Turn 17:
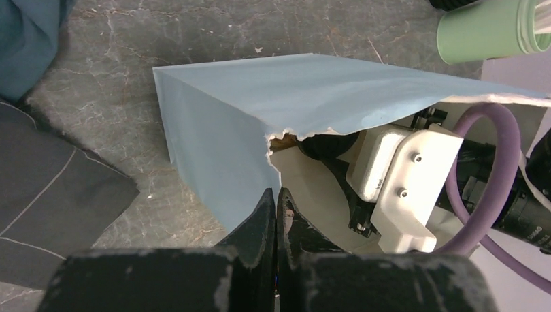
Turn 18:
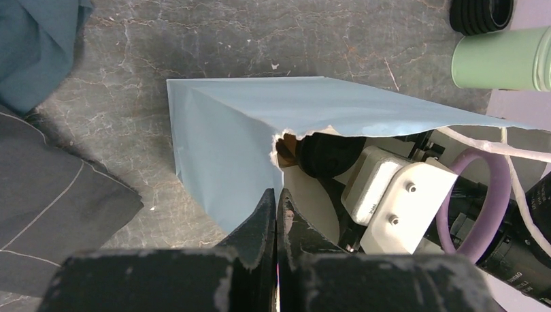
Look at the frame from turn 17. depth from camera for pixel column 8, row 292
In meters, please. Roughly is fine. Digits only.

0.29

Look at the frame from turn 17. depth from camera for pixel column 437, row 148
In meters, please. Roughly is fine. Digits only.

0.15

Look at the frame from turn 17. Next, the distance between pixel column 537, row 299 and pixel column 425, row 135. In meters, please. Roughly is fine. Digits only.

0.78

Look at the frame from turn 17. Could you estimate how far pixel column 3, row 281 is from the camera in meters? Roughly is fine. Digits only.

0.26

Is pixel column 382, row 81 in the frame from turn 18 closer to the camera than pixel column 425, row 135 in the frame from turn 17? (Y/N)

N

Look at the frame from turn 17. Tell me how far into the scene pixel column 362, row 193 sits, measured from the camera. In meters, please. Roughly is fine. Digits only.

0.15

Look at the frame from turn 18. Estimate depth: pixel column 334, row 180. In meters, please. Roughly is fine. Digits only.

0.24

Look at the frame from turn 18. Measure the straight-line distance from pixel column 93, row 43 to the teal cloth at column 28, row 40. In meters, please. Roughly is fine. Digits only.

0.05

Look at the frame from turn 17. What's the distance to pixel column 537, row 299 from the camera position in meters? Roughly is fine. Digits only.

0.64

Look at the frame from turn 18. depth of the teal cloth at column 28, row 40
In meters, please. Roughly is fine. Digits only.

0.23

